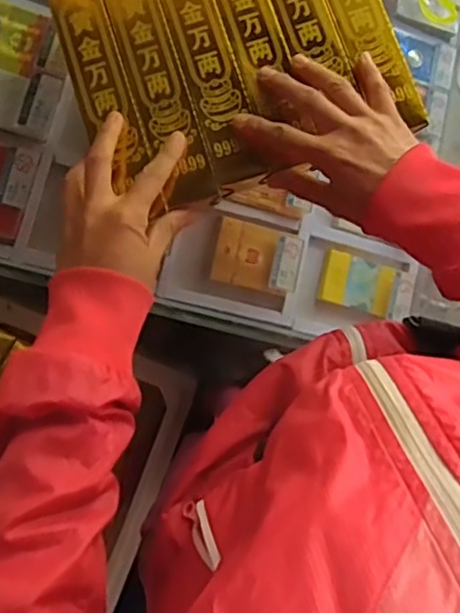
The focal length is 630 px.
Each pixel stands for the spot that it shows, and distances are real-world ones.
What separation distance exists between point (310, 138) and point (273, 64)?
0.085 metres

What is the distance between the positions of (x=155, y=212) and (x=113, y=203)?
62 mm

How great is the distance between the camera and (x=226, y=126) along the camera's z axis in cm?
47.1

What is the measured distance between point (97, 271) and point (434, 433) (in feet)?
0.780

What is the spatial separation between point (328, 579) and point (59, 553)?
0.601 ft

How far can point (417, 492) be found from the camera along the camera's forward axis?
9.82 inches

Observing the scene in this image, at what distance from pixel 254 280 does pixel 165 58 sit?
0.854 ft

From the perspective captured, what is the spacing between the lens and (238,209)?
0.646 metres

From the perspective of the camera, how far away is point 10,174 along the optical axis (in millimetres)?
554

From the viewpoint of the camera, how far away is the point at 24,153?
55.8 centimetres

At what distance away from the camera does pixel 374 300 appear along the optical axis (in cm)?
70.1

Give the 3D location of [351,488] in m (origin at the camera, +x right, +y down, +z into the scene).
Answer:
(0.045, 0.064, 0.254)

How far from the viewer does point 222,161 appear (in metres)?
0.471

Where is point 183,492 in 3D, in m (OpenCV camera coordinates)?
(-0.030, 0.113, 0.436)

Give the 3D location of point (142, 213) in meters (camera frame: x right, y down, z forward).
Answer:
(-0.060, -0.066, 0.429)

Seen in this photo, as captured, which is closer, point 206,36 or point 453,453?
point 453,453

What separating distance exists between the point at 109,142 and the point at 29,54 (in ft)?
0.613

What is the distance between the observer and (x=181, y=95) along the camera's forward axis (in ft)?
1.537

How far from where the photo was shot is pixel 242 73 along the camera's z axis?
1.538 ft
